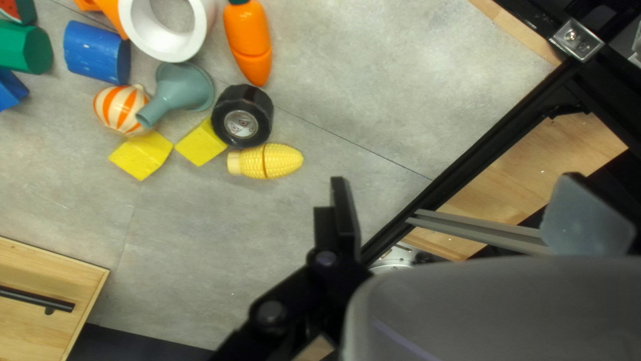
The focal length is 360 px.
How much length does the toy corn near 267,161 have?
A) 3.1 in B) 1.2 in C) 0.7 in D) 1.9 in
A)

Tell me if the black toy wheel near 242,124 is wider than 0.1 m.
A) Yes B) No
B)

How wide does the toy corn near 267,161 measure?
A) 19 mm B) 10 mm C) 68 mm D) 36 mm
D)

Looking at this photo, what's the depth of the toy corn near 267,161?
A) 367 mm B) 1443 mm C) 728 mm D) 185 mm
A)

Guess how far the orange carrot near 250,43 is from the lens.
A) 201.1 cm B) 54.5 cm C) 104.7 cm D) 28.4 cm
D)

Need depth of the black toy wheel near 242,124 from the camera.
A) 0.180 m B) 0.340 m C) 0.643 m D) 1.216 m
B)

